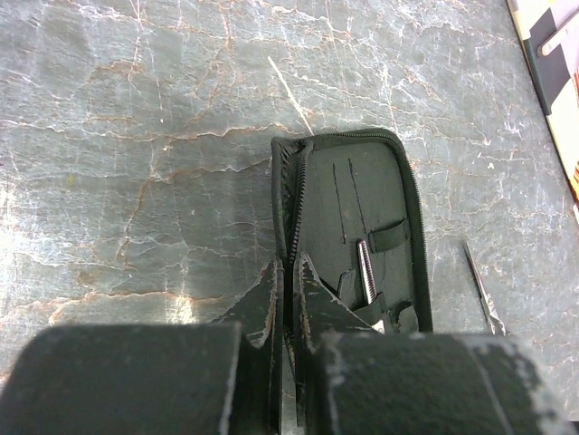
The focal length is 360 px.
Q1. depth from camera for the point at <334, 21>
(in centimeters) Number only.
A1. 24.6

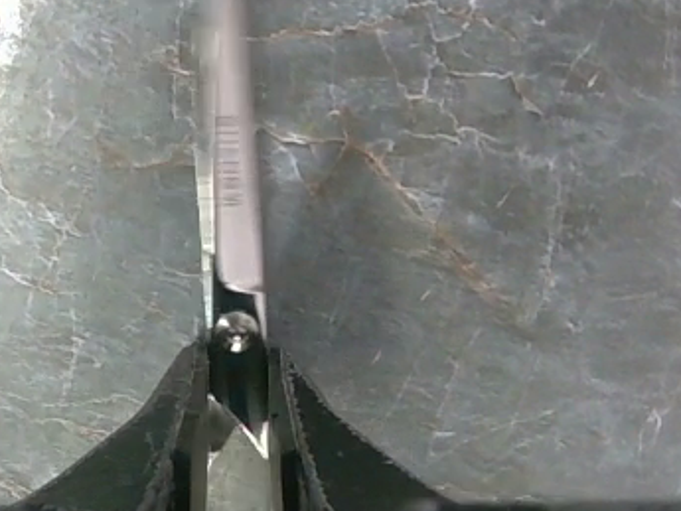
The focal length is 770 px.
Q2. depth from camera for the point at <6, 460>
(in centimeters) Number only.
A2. 15.2

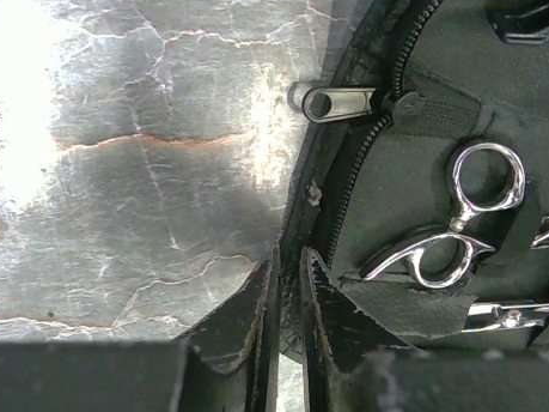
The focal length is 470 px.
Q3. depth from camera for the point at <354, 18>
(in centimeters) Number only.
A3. 13.5

